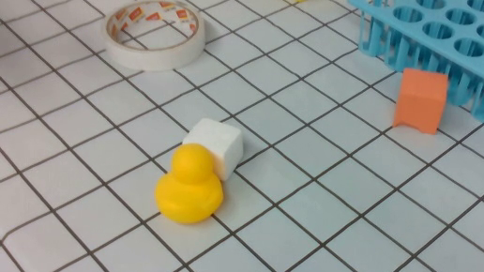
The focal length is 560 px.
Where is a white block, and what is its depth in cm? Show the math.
Location: (214, 143)
Edge pixels: (197, 123), (239, 162)
Apparent size = √((239 − 197)² + (162 − 123)²) = 57 px
Real size ≈ 4.3 cm
Distance = focal length × real size / apparent size = 560 × 4.3 / 57 = 42.2 cm
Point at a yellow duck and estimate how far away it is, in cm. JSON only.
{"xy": [189, 187], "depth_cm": 38.7}
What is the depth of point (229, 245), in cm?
38.3
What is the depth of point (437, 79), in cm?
46.2
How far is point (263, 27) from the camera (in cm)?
58.1
